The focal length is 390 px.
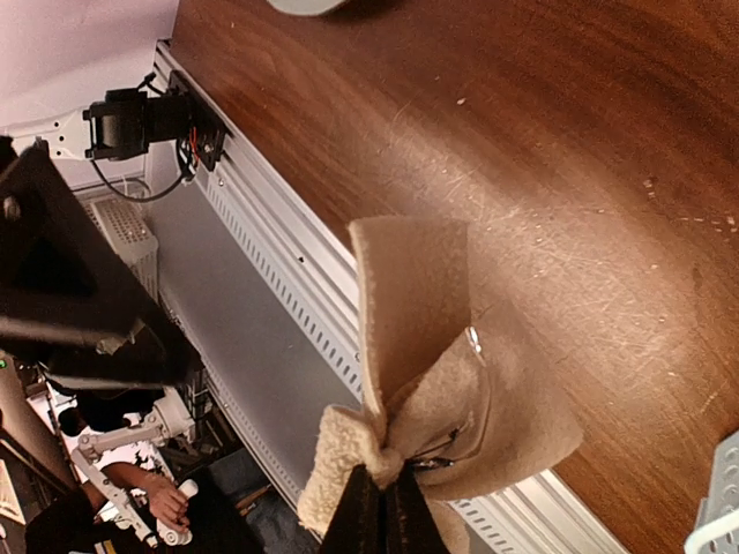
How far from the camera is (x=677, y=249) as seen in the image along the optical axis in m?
0.16

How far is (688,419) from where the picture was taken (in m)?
0.17

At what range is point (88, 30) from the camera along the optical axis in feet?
1.35

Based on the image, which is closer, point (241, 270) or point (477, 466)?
point (477, 466)

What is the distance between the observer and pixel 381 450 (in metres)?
0.08

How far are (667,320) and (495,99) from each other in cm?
16.0

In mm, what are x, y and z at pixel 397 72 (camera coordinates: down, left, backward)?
(-140, -16, -247)

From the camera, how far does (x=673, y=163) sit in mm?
151

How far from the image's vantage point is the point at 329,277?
36.2cm

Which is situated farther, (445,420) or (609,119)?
(609,119)

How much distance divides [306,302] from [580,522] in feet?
1.08

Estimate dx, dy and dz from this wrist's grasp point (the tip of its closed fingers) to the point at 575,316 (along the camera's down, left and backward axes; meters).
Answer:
(-0.029, -0.118, -0.120)

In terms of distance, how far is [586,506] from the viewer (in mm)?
234

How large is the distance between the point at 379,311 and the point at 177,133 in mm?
494

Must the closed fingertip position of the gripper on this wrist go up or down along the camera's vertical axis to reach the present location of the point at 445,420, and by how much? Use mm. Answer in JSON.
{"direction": "up", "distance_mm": 20}

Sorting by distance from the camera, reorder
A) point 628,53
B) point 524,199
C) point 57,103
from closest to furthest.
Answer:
point 628,53
point 524,199
point 57,103

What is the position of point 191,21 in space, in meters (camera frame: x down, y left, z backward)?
(-0.353, 0.257, -0.426)

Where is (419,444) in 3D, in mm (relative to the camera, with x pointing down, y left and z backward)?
(39, -10, -83)

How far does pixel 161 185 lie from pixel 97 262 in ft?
2.08

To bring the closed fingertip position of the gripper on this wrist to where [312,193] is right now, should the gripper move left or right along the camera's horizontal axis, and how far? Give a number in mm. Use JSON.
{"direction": "left", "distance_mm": 58}

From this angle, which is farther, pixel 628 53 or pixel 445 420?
pixel 628 53

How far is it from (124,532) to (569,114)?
1.09 m

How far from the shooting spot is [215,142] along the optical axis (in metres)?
0.43

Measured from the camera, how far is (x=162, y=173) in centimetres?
60.7

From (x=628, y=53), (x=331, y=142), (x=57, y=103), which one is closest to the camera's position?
(x=628, y=53)

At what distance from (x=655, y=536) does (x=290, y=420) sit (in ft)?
1.51

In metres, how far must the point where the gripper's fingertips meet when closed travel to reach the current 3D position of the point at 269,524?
0.92
